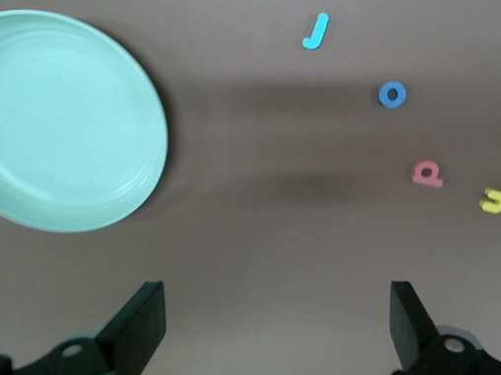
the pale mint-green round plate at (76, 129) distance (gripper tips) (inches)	11.0
